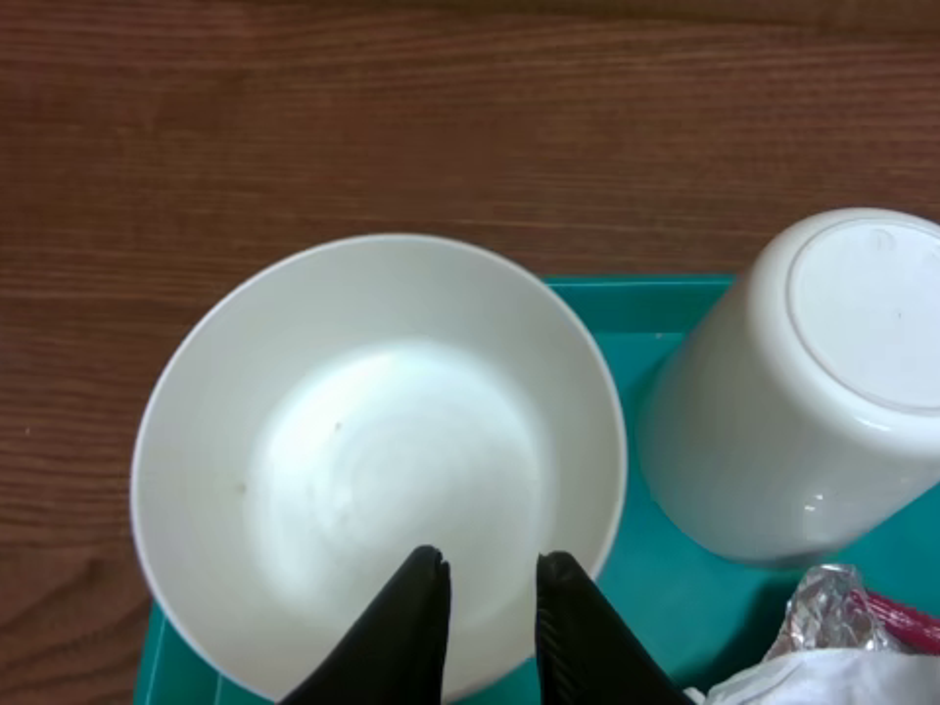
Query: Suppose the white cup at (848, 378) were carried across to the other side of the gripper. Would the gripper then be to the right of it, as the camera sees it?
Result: yes
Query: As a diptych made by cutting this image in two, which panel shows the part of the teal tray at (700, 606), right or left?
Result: right
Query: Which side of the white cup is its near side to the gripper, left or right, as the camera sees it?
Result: left
